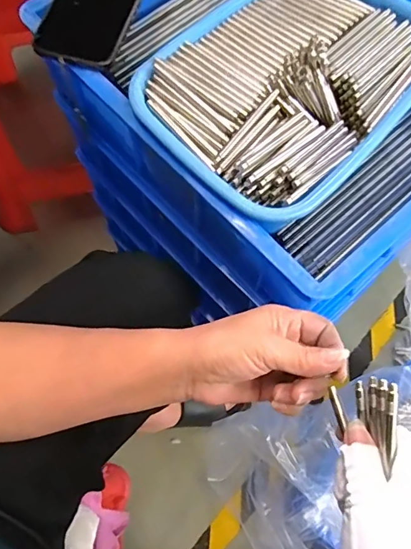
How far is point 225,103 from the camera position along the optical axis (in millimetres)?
420

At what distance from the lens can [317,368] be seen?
314 mm

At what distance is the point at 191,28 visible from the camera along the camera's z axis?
453 mm

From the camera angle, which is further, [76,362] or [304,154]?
[304,154]

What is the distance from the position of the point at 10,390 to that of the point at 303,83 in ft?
1.146

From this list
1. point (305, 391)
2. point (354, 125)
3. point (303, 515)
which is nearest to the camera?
point (305, 391)

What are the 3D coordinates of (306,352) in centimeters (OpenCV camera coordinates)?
(7.3, 5.8, 31.8)

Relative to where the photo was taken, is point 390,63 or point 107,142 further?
point 107,142

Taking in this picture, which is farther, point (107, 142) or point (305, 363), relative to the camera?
point (107, 142)

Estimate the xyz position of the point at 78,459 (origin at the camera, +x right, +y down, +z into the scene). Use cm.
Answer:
(-11.6, 17.3, 41.1)

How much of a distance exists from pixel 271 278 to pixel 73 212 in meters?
0.595

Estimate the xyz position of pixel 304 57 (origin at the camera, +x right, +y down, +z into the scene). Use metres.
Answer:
(0.092, -0.196, 0.429)

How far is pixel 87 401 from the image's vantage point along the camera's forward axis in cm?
33.4

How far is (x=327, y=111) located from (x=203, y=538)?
26.21 inches

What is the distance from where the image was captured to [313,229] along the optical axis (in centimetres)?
43.9

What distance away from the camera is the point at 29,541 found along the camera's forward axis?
383mm

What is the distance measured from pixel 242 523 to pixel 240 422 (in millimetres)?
165

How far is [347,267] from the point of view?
1.190ft

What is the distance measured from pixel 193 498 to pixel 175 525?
5.4cm

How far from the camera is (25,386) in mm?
321

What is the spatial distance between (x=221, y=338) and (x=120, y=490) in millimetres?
524

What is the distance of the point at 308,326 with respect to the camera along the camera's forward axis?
342mm

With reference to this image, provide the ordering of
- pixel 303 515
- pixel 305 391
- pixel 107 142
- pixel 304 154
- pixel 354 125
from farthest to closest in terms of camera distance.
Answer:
pixel 303 515 > pixel 107 142 > pixel 354 125 > pixel 304 154 > pixel 305 391
